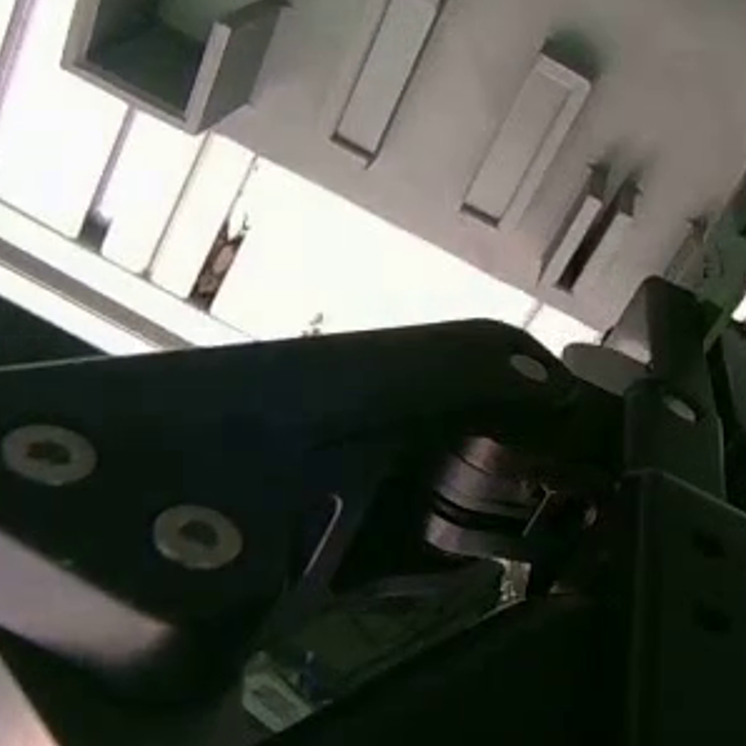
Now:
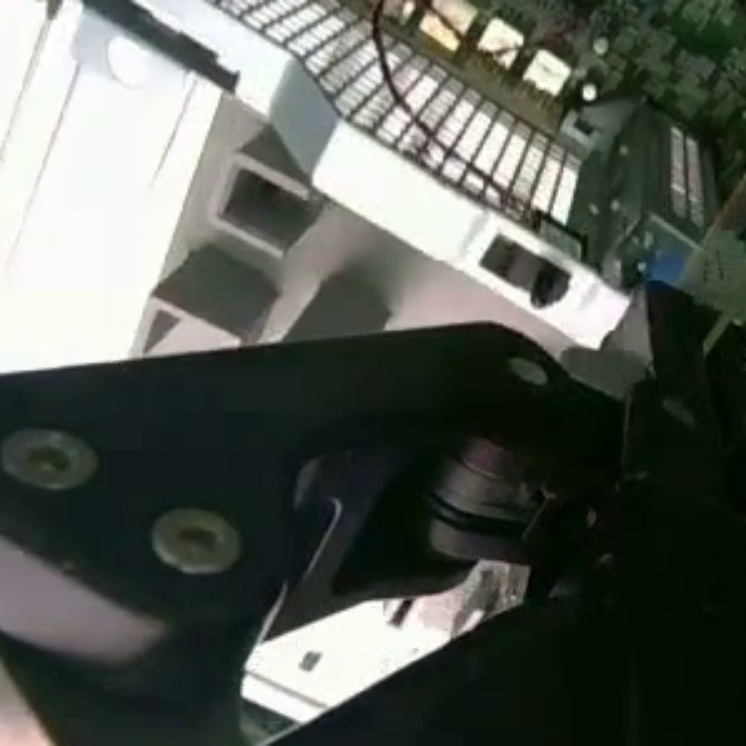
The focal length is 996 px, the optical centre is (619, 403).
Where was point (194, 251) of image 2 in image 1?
out of view
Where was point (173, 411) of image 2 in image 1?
on the gripper
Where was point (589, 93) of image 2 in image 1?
out of view
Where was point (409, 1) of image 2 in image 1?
out of view
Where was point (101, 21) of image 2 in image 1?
out of view
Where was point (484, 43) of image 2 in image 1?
out of view
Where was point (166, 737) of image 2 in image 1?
on the gripper
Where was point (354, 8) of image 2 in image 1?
out of view
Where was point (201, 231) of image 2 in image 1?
out of view
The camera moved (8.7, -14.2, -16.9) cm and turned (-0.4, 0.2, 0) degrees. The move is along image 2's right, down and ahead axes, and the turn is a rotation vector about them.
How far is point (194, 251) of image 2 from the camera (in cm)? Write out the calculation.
Same point in image 1: out of view, so can't triangulate
Depth ≈ 39.8 cm
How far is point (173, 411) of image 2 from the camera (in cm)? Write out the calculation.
Same point in image 1: it moves with the camera, so can't triangulate
Depth ≈ 8.4 cm
